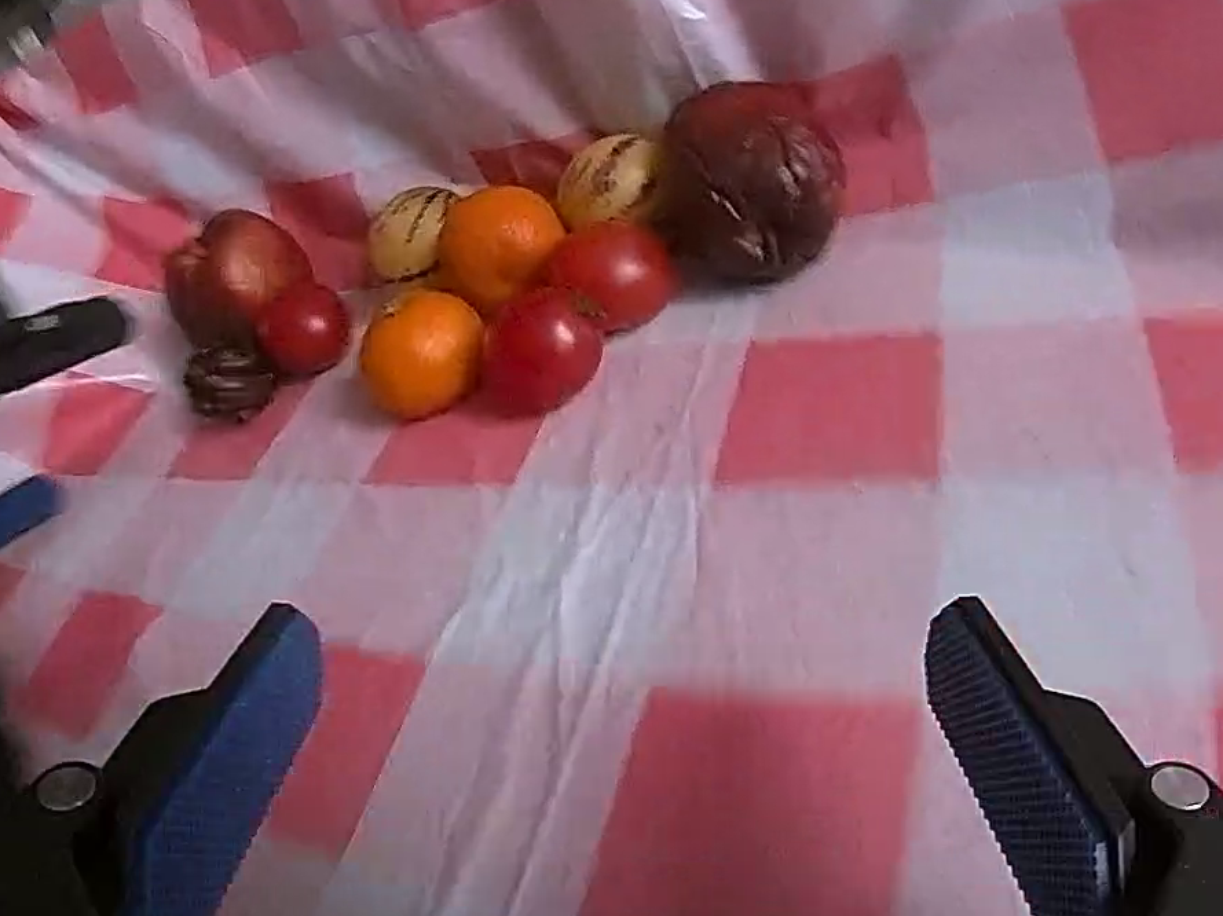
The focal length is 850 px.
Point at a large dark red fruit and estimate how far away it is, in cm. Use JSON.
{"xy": [753, 182], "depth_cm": 23.6}
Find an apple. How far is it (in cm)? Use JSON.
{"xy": [237, 271], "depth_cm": 31.1}
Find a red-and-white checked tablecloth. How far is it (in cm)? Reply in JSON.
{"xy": [900, 440], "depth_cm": 19.7}
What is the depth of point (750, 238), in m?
0.244
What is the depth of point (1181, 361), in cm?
18.2
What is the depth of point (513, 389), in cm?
24.5
